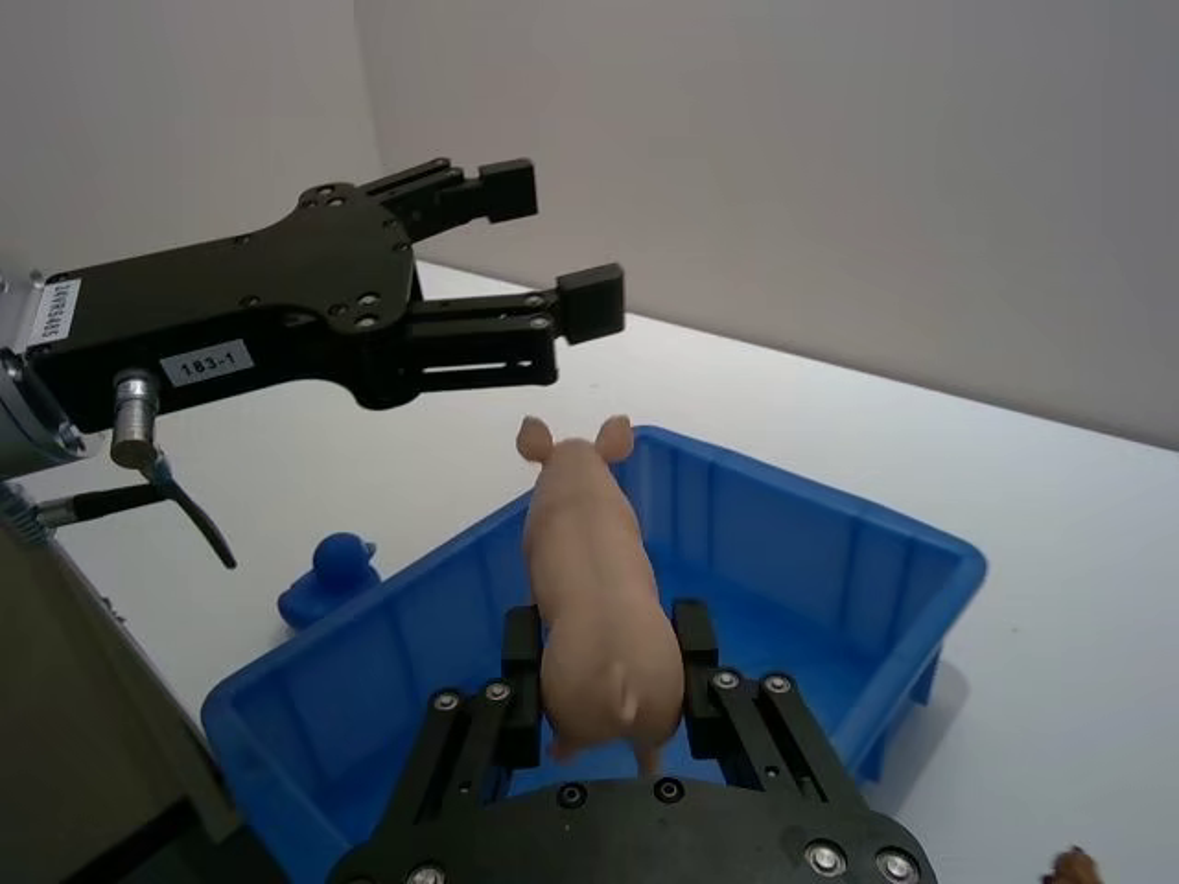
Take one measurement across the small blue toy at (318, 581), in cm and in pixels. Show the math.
True span ~ 5.3 cm
Edge pixels: (278, 606), (374, 547)
Span in pixels = sqrt((374 - 278)**2 + (606 - 547)**2) = 113 px
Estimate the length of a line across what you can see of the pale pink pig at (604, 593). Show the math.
True span ~ 2.7 cm
Edge pixels: (535, 602), (656, 587)
Span in pixels = sqrt((656 - 535)**2 + (602 - 587)**2) = 122 px
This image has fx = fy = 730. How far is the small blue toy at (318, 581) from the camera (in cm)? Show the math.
Depth = focal length * true span / span in pixels = 730 * 5.3 / 113 = 34.2 cm
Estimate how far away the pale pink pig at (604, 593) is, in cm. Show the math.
Depth = focal length * true span / span in pixels = 730 * 2.7 / 122 = 16.2 cm
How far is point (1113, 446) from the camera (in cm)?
46.2
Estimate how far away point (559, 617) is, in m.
0.156
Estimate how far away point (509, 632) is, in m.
0.158
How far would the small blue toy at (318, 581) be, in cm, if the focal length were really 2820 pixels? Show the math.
Depth = focal length * true span / span in pixels = 2820 * 5.3 / 113 = 132.3 cm
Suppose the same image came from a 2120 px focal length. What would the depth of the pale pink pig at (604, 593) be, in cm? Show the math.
Depth = focal length * true span / span in pixels = 2120 * 2.7 / 122 = 46.9 cm
